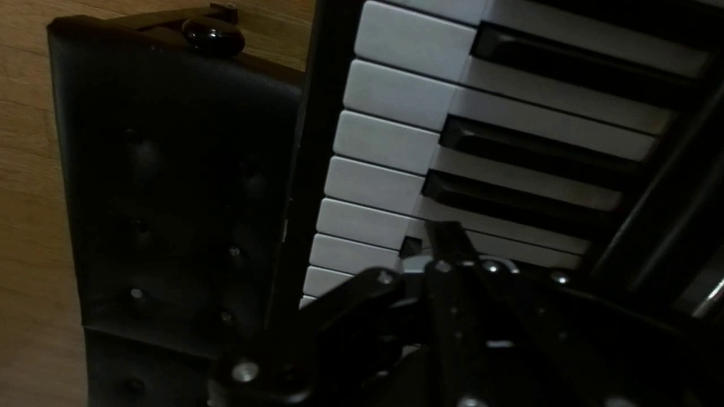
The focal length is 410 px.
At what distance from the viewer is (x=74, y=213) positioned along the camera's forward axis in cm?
57.7

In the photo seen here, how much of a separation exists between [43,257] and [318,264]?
138.9 centimetres

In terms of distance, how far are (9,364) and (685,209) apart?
6.691ft

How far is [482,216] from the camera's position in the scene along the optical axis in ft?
0.705

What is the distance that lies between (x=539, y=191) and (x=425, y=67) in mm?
85

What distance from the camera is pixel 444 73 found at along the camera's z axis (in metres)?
0.182

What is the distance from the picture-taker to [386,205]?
0.707 ft

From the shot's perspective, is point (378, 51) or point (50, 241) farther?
point (50, 241)

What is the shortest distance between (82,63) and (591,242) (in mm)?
542

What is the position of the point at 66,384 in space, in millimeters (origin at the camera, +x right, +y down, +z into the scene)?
(-1110, 668, 1544)

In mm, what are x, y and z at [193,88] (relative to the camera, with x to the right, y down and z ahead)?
(-200, -136, 484)

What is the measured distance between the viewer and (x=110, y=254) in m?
0.611

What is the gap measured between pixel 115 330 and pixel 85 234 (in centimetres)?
19.3

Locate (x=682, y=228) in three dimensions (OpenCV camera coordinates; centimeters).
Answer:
(13.7, 1.0, 17.9)

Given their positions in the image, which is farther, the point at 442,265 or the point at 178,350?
the point at 178,350

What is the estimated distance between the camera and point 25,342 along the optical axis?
1.449 m

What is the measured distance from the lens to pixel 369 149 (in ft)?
0.660

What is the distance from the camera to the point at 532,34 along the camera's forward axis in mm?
172

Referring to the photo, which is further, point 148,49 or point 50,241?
point 50,241

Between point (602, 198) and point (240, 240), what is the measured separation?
47.7 cm

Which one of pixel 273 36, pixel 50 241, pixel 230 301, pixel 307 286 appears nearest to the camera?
pixel 307 286

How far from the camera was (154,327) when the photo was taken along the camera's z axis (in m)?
0.678

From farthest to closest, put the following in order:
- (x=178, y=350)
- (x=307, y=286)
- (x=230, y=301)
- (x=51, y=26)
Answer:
(x=178, y=350) > (x=230, y=301) > (x=51, y=26) > (x=307, y=286)
